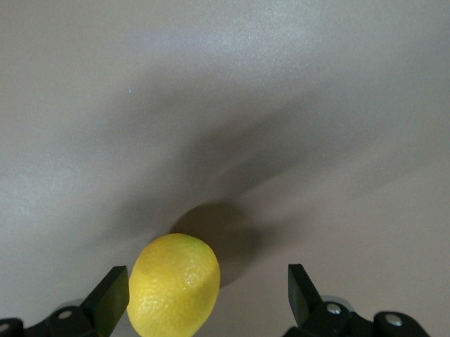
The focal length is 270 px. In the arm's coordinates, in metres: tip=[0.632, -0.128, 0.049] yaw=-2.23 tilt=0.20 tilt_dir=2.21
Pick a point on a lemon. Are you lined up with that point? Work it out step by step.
Lemon: pixel (176, 273)
Going straight down, the gripper lands at: (216, 221)
Error right in the image ≈ -0.021 m
Error up in the image ≈ -0.006 m
Image right, in the arm's axes = (cos(yaw), sin(yaw)) = (cos(-2.23), sin(-2.23)) = (-0.612, -0.790)
Image up, in the arm's axes = (-sin(yaw), cos(yaw)) = (0.790, -0.612)
Move = error right × image right + error up × image up = -0.021 × (-0.612, -0.790) + (-0.006) × (0.790, -0.612) = (0.008, 0.020) m
New position = tip + move = (0.632, -0.128) + (0.008, 0.020) = (0.640, -0.108) m
Length of the move = √(0.008² + 0.020²) = 0.022 m
Lined up (within 0.02 m)? 0.022 ≥ 0.02, so no
